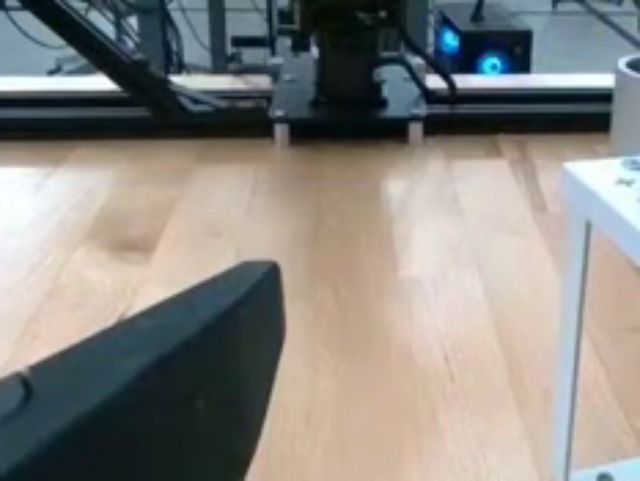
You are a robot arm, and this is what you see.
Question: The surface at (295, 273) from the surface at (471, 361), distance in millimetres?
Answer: 134mm

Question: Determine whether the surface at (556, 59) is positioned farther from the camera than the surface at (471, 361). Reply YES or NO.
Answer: YES

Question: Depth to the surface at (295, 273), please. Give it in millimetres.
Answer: 535mm

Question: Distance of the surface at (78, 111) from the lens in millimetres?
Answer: 762mm

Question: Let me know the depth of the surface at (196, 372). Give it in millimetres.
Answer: 90mm

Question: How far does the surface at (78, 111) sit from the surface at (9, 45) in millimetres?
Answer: 3441mm

